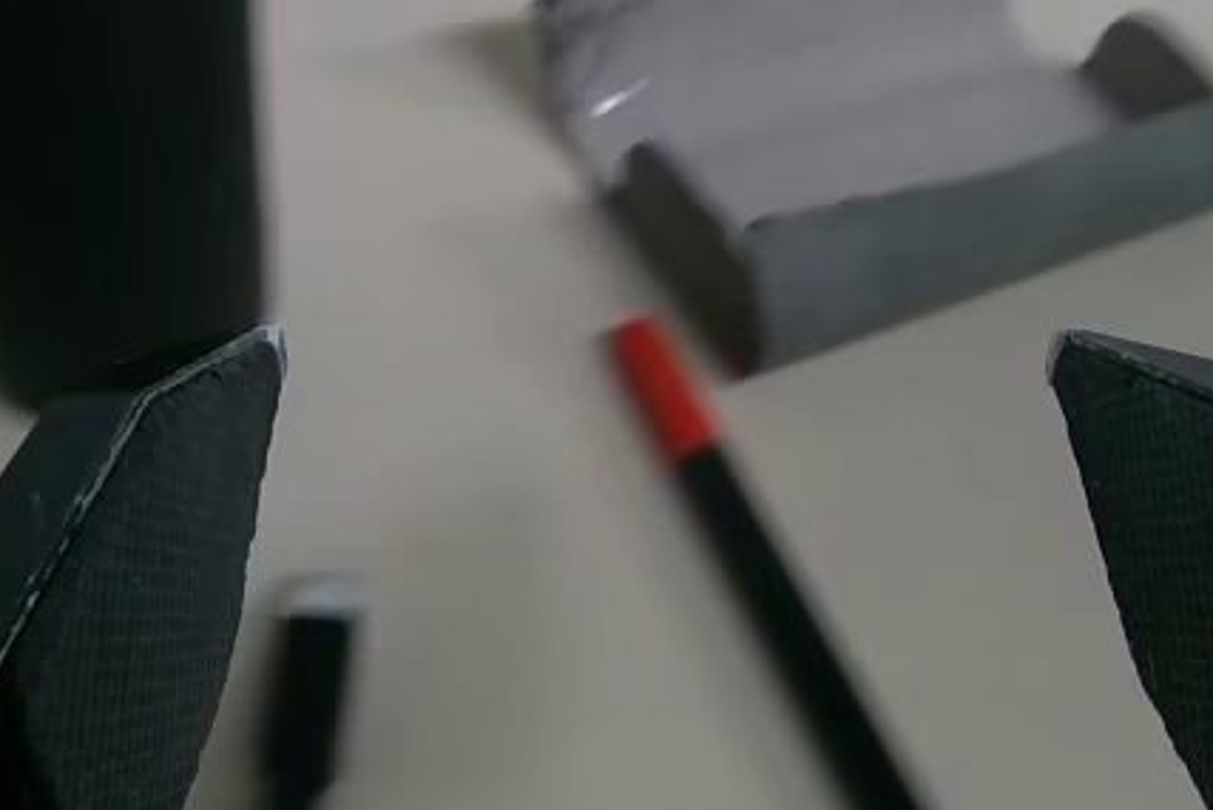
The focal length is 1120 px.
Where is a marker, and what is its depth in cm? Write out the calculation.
Position in the image: (319, 612)
Endpoints: (258, 749), (334, 759)
Apparent size = sqrt((334 - 258)^2 + (759 - 749)^2) = 77 px
Physical size ≈ 1.1 cm
Distance = focal length * physical size / apparent size = 1120 * 1.1 / 77 = 16.0 cm
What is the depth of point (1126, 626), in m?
0.09
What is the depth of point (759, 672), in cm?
18.2
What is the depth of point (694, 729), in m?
0.17
